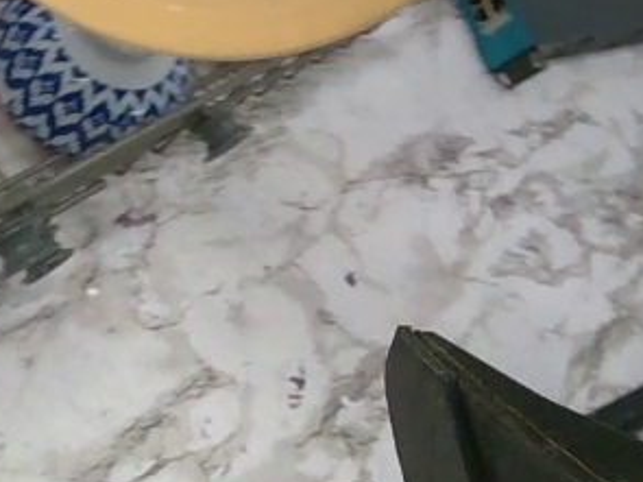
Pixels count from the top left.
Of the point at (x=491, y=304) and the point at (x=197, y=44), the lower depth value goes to the point at (x=197, y=44).
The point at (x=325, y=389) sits 50.5 cm from the camera.
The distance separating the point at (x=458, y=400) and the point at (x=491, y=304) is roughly 49.6 cm.
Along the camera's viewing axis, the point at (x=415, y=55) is 64.1 cm out.
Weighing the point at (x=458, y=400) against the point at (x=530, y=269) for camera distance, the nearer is the point at (x=458, y=400).
